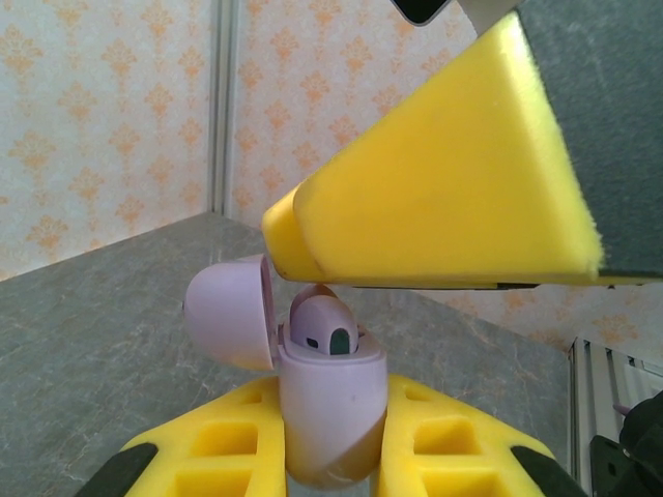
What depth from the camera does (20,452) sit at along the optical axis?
1.123 ft

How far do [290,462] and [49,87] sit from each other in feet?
2.15

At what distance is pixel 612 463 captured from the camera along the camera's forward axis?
41.8cm

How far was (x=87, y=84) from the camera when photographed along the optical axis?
1.935 ft

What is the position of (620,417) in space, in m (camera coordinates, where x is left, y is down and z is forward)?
(-0.356, 0.204, 0.489)

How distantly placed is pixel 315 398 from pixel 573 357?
2.175 ft

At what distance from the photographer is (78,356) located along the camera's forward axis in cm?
44.6

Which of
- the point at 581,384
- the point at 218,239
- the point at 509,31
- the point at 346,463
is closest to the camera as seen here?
the point at 509,31

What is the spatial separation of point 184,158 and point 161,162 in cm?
5.6

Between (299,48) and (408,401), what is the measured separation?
29.16 inches

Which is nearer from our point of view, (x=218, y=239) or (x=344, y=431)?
(x=344, y=431)

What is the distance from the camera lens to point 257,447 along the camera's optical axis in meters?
0.06

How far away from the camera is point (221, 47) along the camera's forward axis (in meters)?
0.75

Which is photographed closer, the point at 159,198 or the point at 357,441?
the point at 357,441

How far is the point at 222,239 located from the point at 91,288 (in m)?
0.25

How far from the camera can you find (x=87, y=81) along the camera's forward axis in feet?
1.93

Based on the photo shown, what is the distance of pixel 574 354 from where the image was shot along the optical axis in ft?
1.98

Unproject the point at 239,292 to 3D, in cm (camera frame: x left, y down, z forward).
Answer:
(1.5, 0.7, 6.9)

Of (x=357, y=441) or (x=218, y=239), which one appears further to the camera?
(x=218, y=239)

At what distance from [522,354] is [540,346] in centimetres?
4.6

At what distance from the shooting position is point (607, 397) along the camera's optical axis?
51.8 cm

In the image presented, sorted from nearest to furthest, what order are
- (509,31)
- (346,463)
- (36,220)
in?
(509,31) < (346,463) < (36,220)

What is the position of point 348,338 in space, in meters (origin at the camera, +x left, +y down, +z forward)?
(-0.004, 0.016, 0.072)
